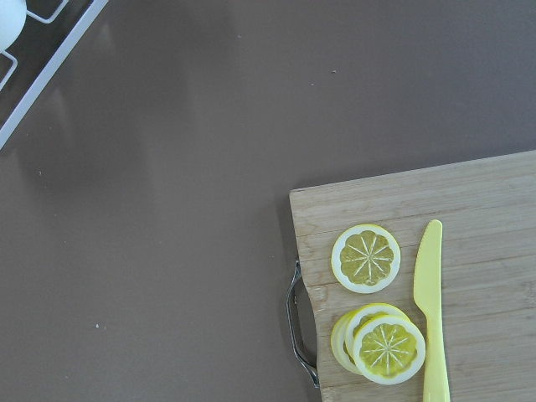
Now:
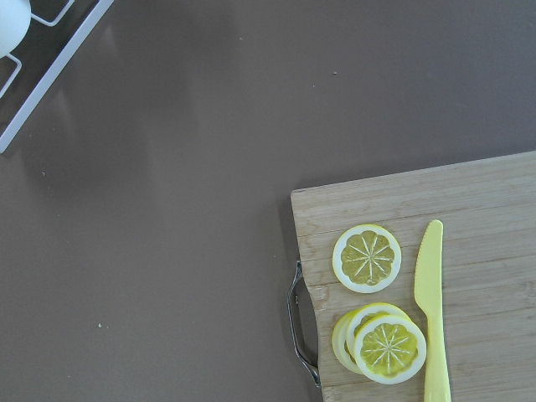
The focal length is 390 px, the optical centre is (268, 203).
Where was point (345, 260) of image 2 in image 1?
[344, 260]
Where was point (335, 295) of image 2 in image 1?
[334, 295]
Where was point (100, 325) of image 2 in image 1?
[97, 325]
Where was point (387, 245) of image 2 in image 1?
[386, 245]
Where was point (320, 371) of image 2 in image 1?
[319, 371]
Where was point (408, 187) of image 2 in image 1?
[407, 186]
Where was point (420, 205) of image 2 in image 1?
[420, 205]
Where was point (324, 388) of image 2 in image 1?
[323, 388]
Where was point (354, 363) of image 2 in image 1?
[353, 364]
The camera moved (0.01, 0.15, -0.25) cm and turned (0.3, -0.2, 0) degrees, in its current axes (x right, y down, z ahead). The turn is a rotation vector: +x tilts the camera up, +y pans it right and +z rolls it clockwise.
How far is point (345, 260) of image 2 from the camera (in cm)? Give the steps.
Same point in image 1: (344, 260)
Lens distortion: small
With the camera's turn undone = (344, 260) rotated by (-0.3, 0.2, 0) degrees = (345, 262)
Disparity in y = 262 - 260 = 2 px, too small to triangulate
Estimated depth ≈ 33.1 cm
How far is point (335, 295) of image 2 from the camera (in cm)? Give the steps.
Same point in image 1: (334, 295)
Lens distortion: small
With the camera's turn undone = (334, 295) rotated by (-0.3, 0.2, 0) degrees = (335, 297)
Disparity in y = 297 - 295 = 2 px, too small to triangulate
Estimated depth ≈ 33.4 cm
